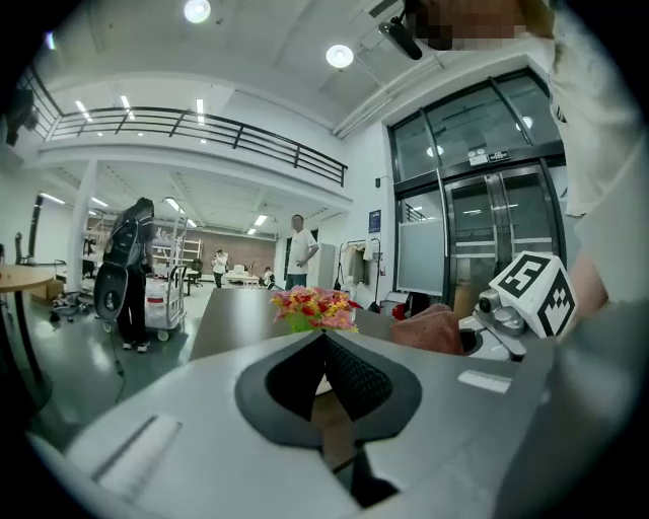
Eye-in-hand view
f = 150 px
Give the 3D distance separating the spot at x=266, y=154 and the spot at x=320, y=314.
10.8 ft
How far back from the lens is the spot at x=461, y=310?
5.6 ft
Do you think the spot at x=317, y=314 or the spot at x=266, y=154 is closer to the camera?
the spot at x=317, y=314
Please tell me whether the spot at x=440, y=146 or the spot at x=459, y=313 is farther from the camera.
the spot at x=440, y=146
